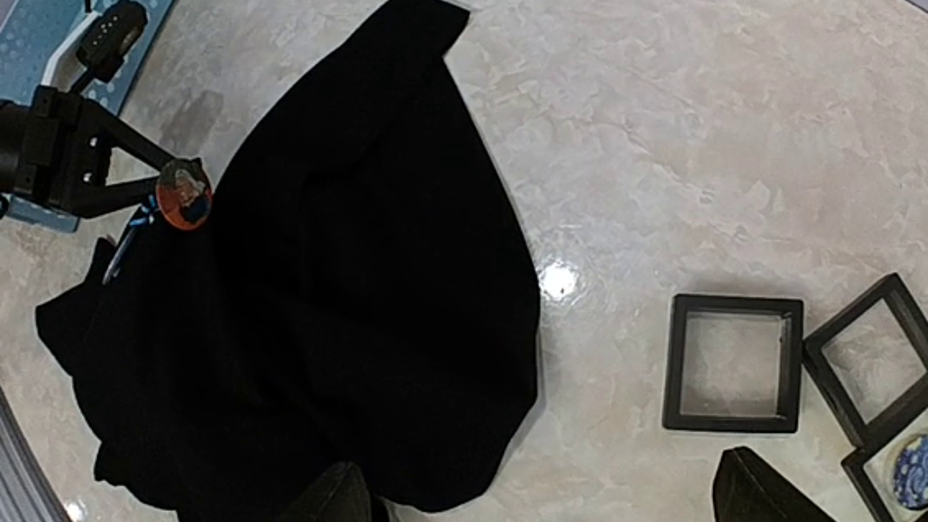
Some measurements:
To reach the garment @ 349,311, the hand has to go left.
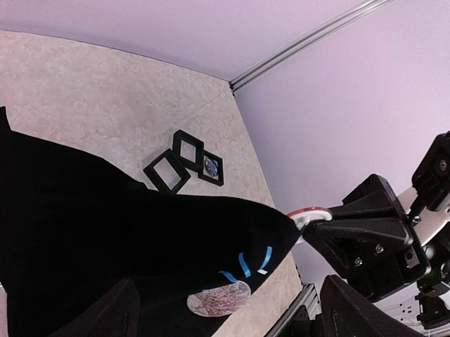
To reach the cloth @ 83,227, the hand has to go left.
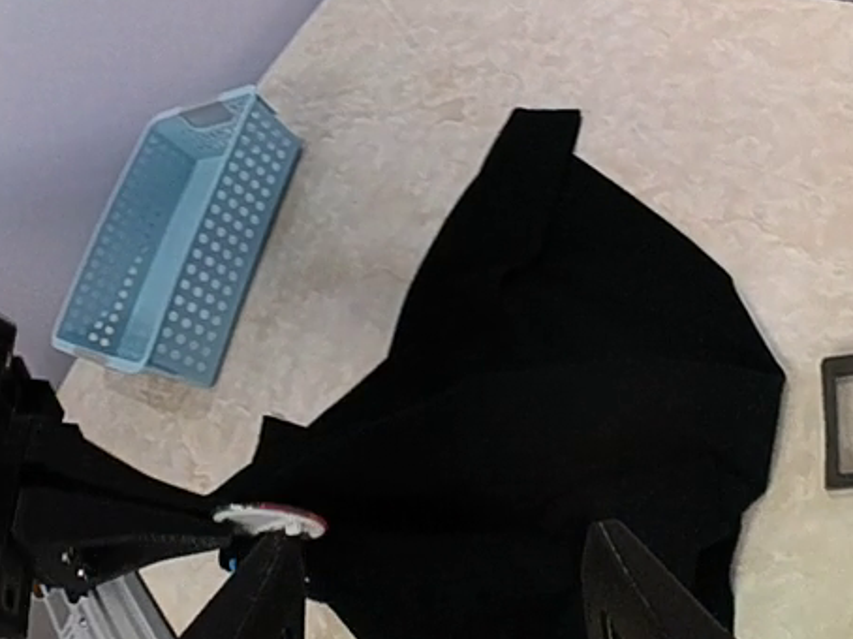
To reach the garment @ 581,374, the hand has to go right.
